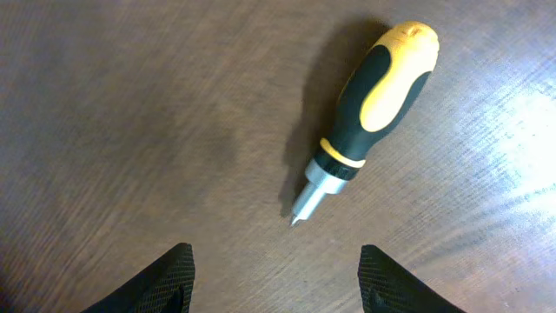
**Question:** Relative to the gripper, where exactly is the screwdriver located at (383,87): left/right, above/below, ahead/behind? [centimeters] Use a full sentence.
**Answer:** Seen from the gripper's frame, the fingertips reach the screwdriver by moving 4.8 centimeters to the right, 4.7 centimeters up and 5.5 centimeters forward.

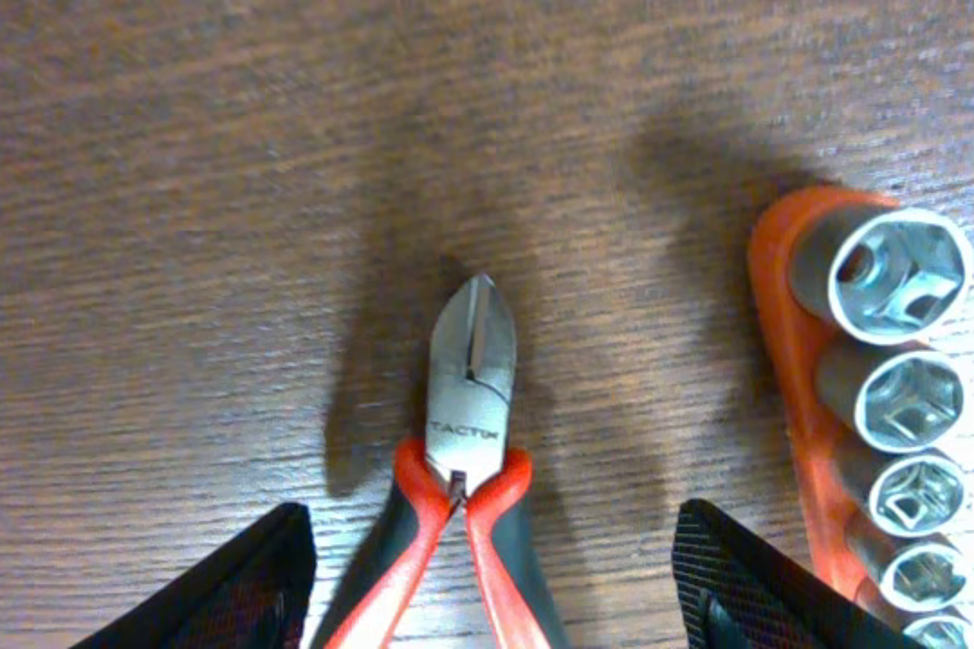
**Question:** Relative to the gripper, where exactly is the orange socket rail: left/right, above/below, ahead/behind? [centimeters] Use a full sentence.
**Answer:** Seen from the gripper's frame, the fingertips reach the orange socket rail by moving 4.2 centimeters to the right, 3.6 centimeters up and 0.1 centimeters forward.

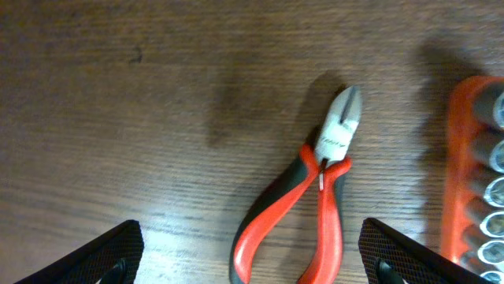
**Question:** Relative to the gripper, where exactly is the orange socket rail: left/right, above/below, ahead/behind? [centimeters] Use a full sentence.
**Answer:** Seen from the gripper's frame, the fingertips reach the orange socket rail by moving 8.1 centimeters to the right, 3.6 centimeters up and 1.8 centimeters forward.

